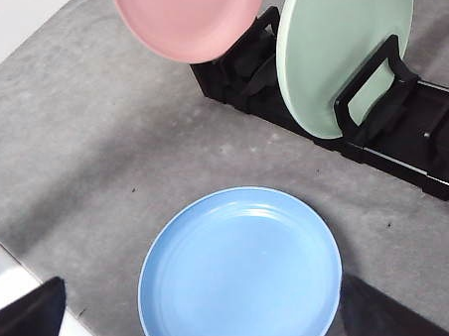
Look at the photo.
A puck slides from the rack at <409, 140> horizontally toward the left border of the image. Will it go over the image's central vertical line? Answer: yes
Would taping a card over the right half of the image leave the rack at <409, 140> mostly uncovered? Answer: no
